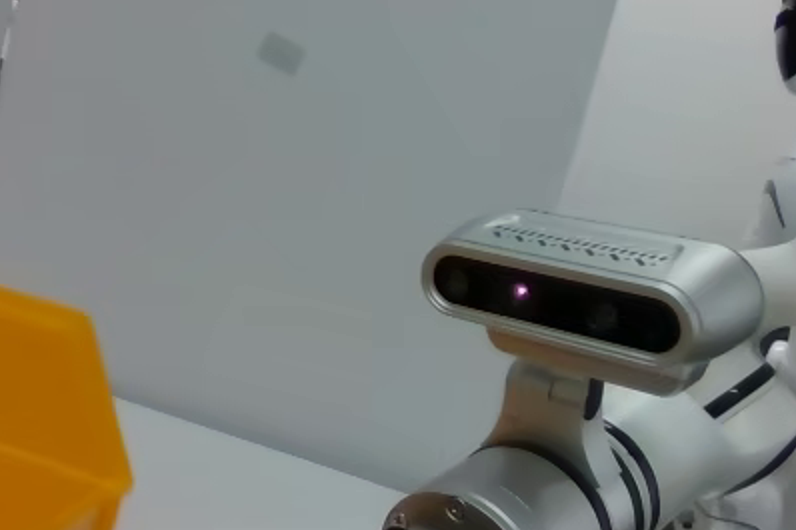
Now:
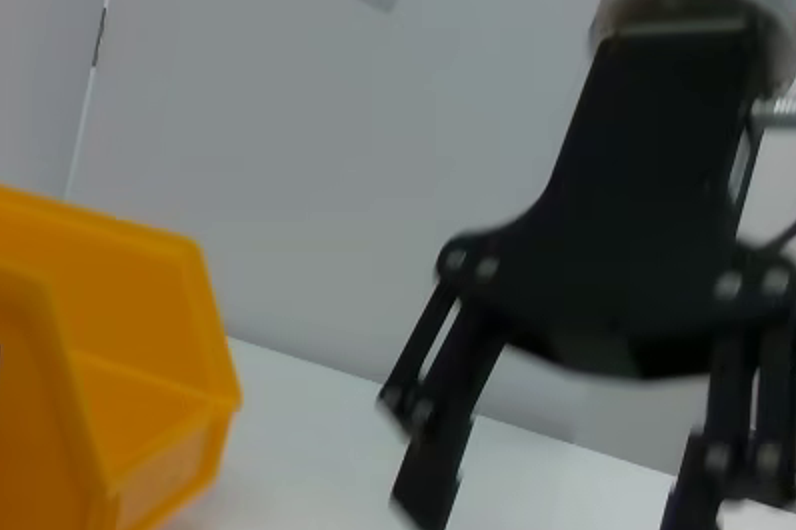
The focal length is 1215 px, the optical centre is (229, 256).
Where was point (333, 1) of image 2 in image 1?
[236, 60]
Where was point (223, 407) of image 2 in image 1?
[112, 491]
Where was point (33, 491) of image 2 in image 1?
out of view
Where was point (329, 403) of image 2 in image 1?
[225, 472]
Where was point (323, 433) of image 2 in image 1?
[218, 506]
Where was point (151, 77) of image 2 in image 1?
[49, 130]
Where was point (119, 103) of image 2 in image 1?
[15, 156]
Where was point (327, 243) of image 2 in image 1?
[226, 305]
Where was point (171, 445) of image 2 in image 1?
out of view
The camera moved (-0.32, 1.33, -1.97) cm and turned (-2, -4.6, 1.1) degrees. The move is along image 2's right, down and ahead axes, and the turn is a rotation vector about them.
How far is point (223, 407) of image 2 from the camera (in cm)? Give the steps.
Same point in image 1: (112, 491)
Lens distortion: small
Without the rotation = (112, 491) rotated by (2, 4.6, -1.1) degrees = (214, 448)
Disparity in y = 448 − 407 = 41 px
Pixels from centre = 448 − 256 = 192 px
Depth = (focal length × move down − pixels from centre × move ahead) / disparity = (1215 × 1.33 − 192 × (-1.97)) / 41 = (1615.95 − (-378.24)) / 41 = 1994.19 / 41 = 48.6 cm
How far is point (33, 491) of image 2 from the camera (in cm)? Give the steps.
Same point in image 1: out of view, so can't triangulate
Estimated depth ≈ 38.9 cm
